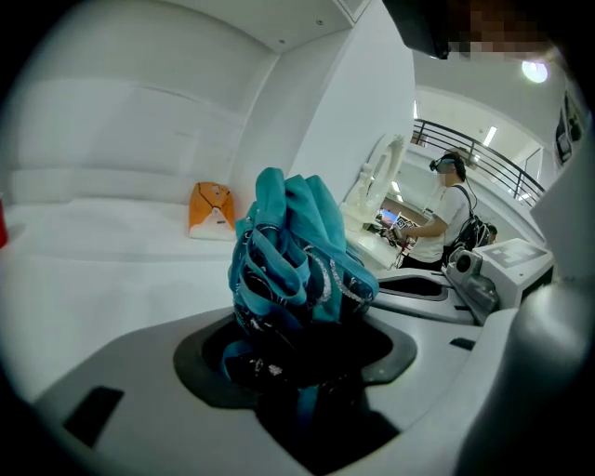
How much greater is the camera distance to the surface at (387, 261) than to the orange packet at pixel (211, 209)? (in m) Reply in plain English. -> The gap is 0.434 m.
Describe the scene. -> A bundle of teal and dark patterned fabric with straps sits in front of the camera, near a white surface with another small item on it. White walls rise behind it. To the right, a person in a light shirt stands by some equipment, below an upper level with a dark railing.
What is the depth value of the surface at (349, 229)? (in m) Reply in plain English. -> Estimated at 0.901 m.
Is the surface at (202, 164) nearer than 0.1 m to the camera or not? -> no
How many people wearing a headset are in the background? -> Just one.
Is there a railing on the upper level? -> Yes, a dark one.
